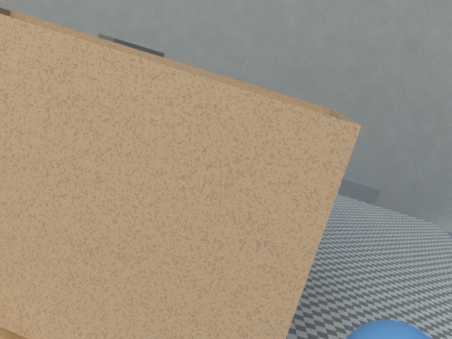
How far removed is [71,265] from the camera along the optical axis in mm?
267

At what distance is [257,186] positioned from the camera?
0.790 feet

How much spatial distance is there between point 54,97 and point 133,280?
0.344ft

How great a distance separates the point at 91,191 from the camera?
0.26 meters

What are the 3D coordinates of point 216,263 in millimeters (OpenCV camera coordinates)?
(-5, 48, 251)

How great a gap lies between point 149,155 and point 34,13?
3.69 metres

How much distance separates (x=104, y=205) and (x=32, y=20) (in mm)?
392

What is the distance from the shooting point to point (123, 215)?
257 millimetres

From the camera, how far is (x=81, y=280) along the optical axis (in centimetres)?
26.7

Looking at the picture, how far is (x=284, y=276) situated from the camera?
0.24 m

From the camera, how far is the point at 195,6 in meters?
3.80

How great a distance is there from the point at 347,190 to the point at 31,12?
2.75 m

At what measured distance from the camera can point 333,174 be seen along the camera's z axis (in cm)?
23.3

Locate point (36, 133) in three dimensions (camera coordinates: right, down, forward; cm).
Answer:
(-10.1, -1.9, 26.0)

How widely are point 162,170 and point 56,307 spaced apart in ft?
0.33

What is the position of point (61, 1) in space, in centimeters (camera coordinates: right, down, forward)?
(-119.5, -121.5, 353.3)

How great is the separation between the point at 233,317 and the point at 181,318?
0.03 meters

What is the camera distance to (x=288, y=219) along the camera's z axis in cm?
24.0
